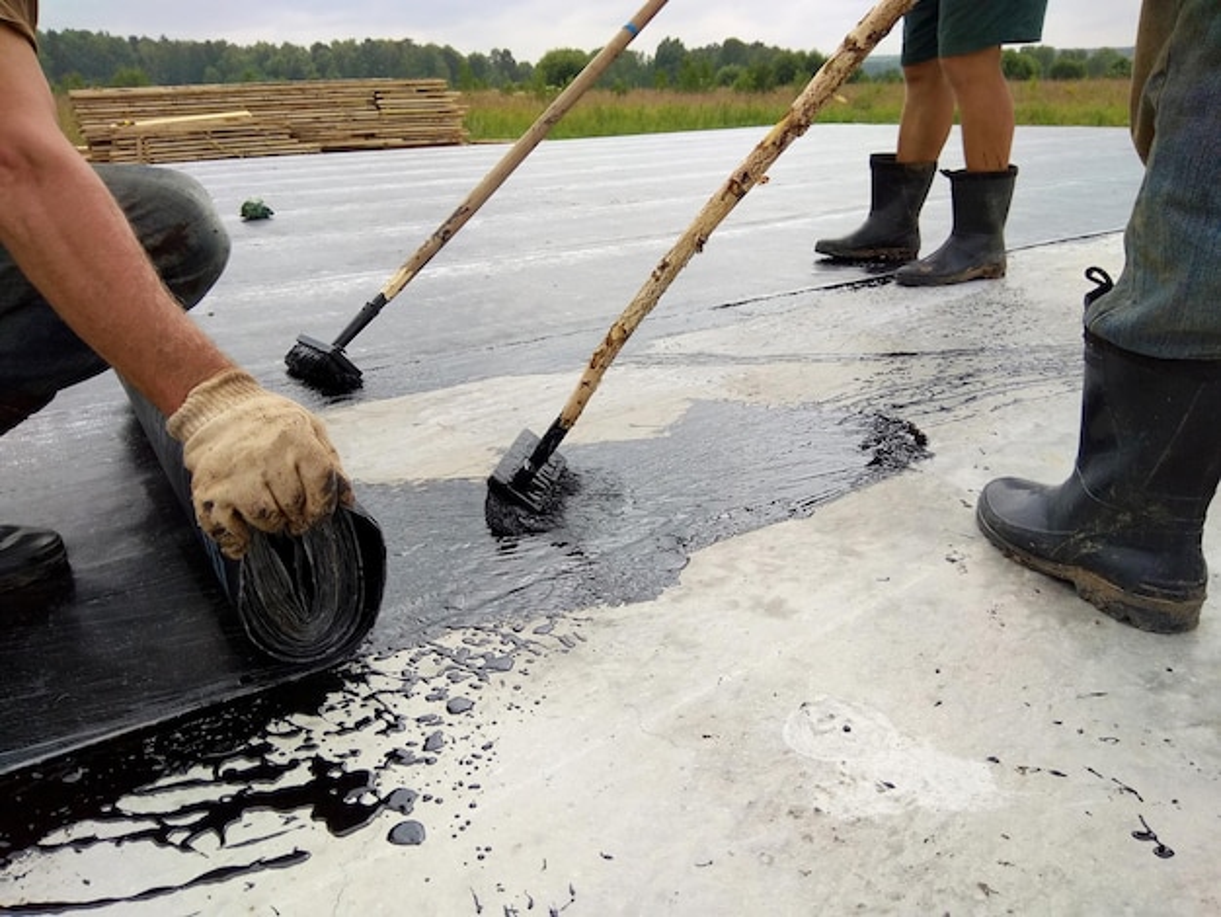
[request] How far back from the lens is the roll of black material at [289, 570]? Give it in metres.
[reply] 1.042 m
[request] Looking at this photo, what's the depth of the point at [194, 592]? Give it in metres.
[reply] 1.106 m
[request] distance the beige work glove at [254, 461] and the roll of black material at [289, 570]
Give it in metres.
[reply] 0.107 m
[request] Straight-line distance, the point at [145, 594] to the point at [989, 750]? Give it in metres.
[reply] 0.754 m
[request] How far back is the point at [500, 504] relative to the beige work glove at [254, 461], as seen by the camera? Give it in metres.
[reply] 0.171 m
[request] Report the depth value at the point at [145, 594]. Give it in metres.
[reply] 1.106 m
